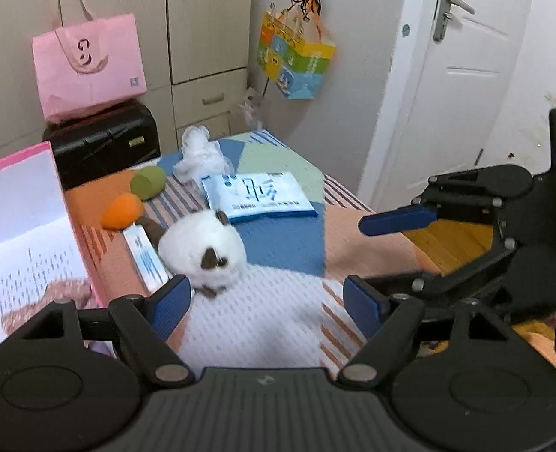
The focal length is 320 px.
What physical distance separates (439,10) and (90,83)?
976 mm

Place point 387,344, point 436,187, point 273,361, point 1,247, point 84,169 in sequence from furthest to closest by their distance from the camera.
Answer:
1. point 84,169
2. point 1,247
3. point 273,361
4. point 436,187
5. point 387,344

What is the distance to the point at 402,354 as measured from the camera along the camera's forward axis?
0.075 meters

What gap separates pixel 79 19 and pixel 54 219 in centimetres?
72.2

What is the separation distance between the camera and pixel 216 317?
283 mm

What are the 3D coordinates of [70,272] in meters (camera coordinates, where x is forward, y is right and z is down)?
(0.287, -0.219, 0.053)

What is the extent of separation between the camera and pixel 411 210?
21.4 centimetres

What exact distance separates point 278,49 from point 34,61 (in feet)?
2.363

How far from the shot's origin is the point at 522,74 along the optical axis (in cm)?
103.4

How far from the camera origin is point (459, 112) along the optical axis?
3.341 feet

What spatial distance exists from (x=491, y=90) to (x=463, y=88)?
27.8 cm

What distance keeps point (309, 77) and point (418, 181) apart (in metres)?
0.632

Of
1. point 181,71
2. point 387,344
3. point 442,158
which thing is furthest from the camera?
point 442,158

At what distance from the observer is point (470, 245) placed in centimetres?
130.3

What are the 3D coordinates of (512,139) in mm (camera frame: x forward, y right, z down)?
(1239, 1185, -406)

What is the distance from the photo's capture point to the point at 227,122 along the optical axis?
51.15 inches

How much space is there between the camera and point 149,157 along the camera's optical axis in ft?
2.851

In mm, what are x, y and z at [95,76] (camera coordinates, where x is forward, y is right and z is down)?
(695, -492, -400)

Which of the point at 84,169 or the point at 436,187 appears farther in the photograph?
the point at 84,169

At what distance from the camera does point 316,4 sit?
761 millimetres

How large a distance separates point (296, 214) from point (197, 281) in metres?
0.159

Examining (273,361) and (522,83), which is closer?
(273,361)

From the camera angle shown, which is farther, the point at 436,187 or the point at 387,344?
the point at 436,187
